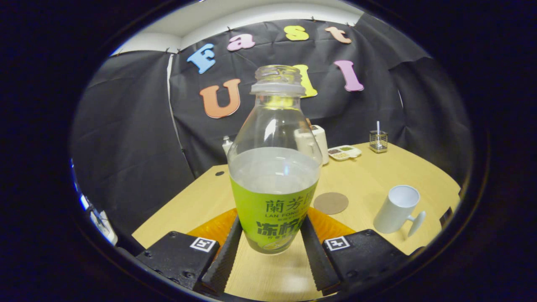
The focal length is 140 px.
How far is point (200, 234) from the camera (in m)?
0.077
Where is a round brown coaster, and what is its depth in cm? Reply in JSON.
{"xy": [330, 202], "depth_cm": 31.3}
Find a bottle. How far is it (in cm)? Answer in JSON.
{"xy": [275, 167], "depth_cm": 7.4}
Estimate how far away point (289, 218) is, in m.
0.083
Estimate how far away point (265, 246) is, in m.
0.100
